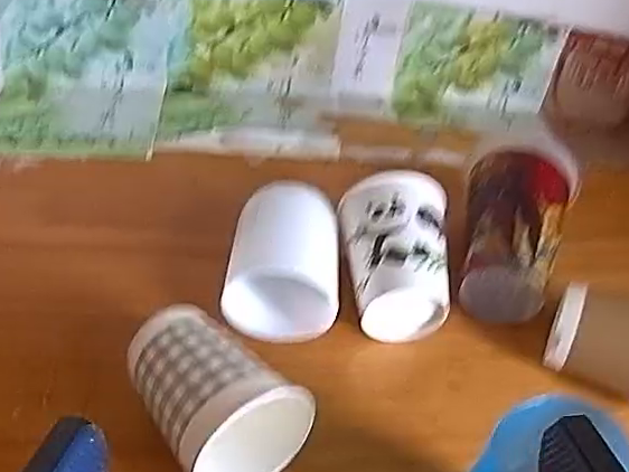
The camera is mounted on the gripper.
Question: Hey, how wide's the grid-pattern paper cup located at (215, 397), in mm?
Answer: Somewhere near 61 millimeters.

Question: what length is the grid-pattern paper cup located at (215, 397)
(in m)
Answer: It's 0.100 meters long.

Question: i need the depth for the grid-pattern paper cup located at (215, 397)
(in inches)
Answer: It's about 11.9 inches away.

